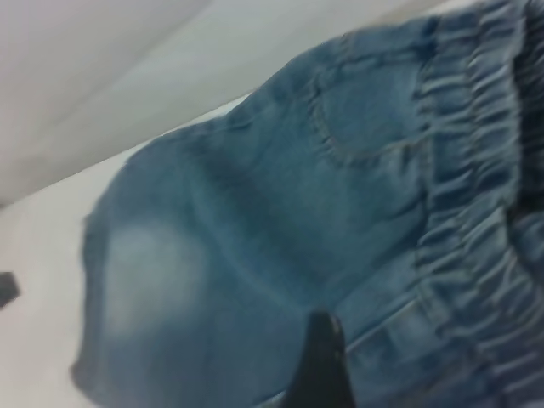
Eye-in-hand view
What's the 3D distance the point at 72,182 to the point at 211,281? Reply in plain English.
Just about 15.2 inches.
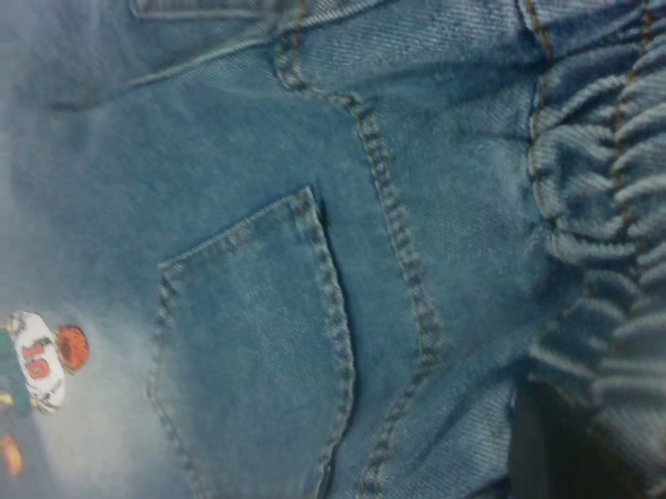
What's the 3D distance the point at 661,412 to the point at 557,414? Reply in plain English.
Just about 0.7 inches.
